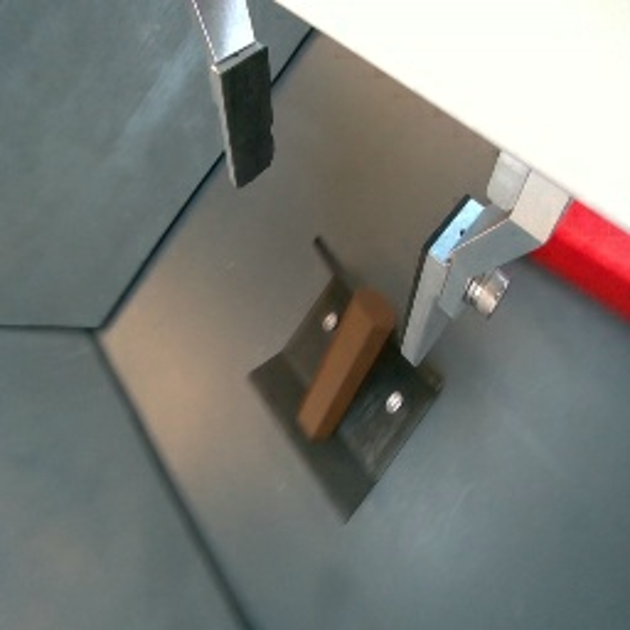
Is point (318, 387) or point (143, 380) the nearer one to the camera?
point (318, 387)

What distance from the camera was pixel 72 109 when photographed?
368 mm

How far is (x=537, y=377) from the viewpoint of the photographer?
0.295m

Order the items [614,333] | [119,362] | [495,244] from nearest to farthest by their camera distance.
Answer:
[495,244] → [614,333] → [119,362]

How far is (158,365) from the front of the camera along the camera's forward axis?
39.8cm

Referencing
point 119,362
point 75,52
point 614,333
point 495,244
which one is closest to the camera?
point 495,244

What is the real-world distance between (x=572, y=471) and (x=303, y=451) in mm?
199

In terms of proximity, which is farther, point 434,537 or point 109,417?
point 109,417

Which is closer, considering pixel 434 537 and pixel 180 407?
pixel 434 537

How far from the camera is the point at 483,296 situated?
0.364 feet

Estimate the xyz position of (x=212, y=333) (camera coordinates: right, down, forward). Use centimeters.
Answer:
(-9.5, 1.4, 38.5)

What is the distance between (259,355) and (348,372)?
12.0 cm

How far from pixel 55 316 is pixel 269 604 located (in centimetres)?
31.3

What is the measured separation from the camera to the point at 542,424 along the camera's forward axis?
29.0cm

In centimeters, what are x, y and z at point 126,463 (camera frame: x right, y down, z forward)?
(-17.3, 10.7, 36.4)

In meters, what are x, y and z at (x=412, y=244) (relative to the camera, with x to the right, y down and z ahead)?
(0.092, -0.047, 0.341)

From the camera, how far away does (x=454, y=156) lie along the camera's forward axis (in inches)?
13.48

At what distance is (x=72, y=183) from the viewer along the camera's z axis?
1.256ft

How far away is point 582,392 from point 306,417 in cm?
20.9

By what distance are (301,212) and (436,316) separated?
0.892 feet

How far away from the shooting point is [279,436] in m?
0.348

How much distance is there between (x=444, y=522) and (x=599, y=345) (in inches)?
6.09

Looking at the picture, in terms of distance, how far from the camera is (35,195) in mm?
378
